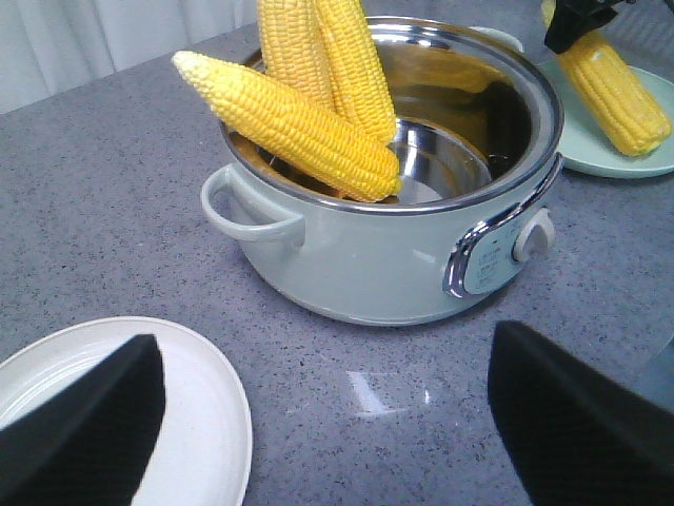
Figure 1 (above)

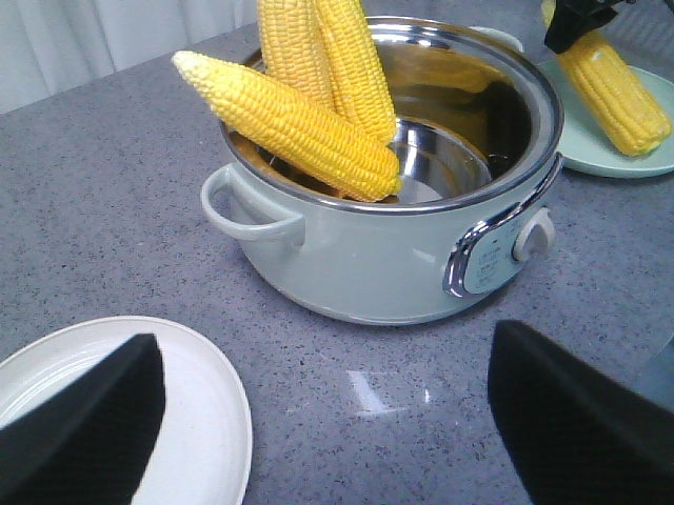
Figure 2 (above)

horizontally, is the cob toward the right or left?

right

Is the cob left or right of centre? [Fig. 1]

right

